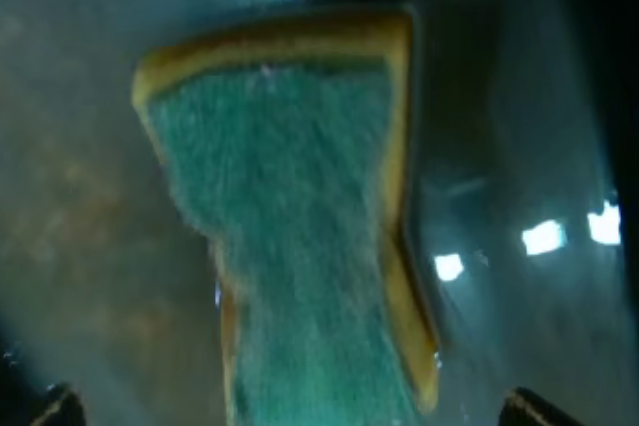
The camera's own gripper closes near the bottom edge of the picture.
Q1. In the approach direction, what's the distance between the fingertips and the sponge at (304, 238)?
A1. 33 mm.

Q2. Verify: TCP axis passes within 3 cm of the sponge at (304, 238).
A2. Yes.

